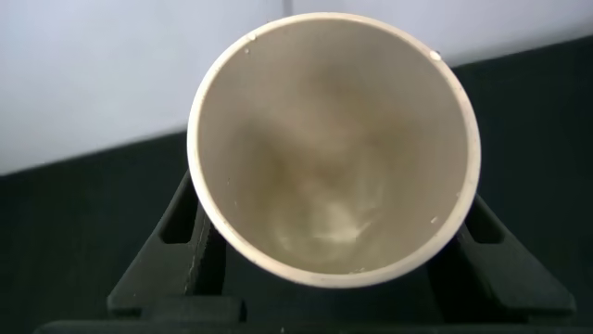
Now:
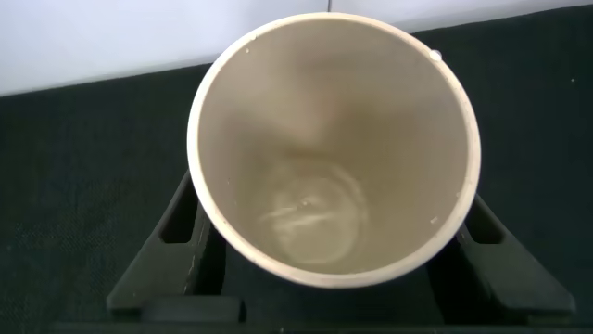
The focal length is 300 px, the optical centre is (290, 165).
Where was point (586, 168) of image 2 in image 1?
[502, 190]
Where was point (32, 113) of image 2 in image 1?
[89, 169]
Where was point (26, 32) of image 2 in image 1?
[88, 114]
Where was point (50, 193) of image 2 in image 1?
[104, 228]
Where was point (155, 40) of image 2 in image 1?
[175, 110]
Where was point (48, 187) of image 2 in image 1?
[103, 224]
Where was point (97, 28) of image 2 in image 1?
[135, 107]
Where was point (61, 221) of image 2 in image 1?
[113, 248]
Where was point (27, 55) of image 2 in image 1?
[87, 129]
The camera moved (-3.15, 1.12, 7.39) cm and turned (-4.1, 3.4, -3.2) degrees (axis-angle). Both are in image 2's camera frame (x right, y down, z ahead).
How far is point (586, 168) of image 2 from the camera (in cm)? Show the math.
Match in image 1: (502, 190)
Lens distortion: small
Corrected for the turn = (502, 190) rotated by (4.1, -3.4, 3.2) degrees = (474, 179)
Disparity in x = 474 - 586 = -112 px
Pixels from centre = 474 - 290 = 184 px
Depth = (focal length * move right - pixels from centre * move ahead) / disparity = (300 * (-3.15) - 184 * 7.39) / (-112) = (-945 - 1359.76) / (-112) = -2304.76 / (-112) = 20.6 cm
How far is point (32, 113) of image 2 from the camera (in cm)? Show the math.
Match in image 1: (89, 169)
Lens distortion: small
Corrected for the turn = (89, 169) rotated by (4.1, -3.4, 3.2) degrees = (62, 135)
Disparity in x = 62 - 32 = 30 px
Pixels from centre = 62 - 290 = -228 px
Depth = (focal length * move right - pixels from centre * move ahead) / disparity = (300 * (-3.15) - (-228) * 7.39) / 30 = (-945 - (-1684.92)) / 30 = 739.92 / 30 = 24.7 cm
